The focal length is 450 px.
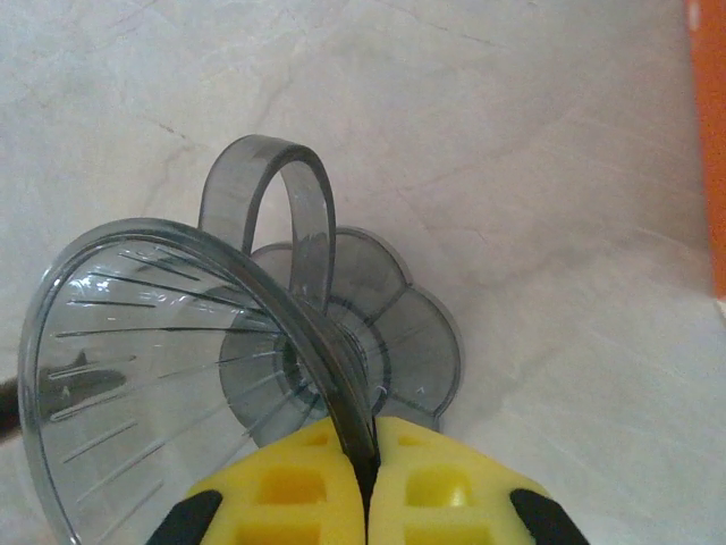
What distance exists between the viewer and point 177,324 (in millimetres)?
143

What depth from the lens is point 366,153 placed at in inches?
6.54

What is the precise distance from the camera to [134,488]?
0.439 feet

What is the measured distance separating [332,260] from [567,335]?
0.265 feet

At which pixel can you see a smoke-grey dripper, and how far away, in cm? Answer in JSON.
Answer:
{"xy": [170, 352], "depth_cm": 14.4}

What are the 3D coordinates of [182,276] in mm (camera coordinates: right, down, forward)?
(-51, 1, 128)

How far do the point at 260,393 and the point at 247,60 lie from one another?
134 mm

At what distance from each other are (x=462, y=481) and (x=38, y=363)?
11.8 cm

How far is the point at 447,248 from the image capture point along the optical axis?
6.16 inches

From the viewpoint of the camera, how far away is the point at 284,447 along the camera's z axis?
7.6 centimetres

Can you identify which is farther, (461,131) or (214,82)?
(214,82)

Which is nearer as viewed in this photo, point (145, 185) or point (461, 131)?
point (461, 131)

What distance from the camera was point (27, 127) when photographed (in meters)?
0.25

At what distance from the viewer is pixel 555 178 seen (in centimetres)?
14.1

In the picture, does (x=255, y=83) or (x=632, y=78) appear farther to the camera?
(x=255, y=83)

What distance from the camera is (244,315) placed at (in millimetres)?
152

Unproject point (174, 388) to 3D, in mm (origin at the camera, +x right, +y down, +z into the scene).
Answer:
(-60, 38, 146)

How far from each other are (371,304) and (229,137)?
0.313ft
